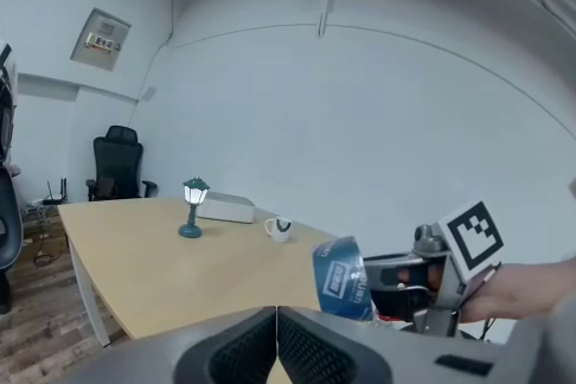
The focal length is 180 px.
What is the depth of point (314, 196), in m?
1.05
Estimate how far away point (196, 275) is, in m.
0.38
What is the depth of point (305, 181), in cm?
105.6
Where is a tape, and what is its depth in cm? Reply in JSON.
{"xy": [340, 277], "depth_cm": 14.9}
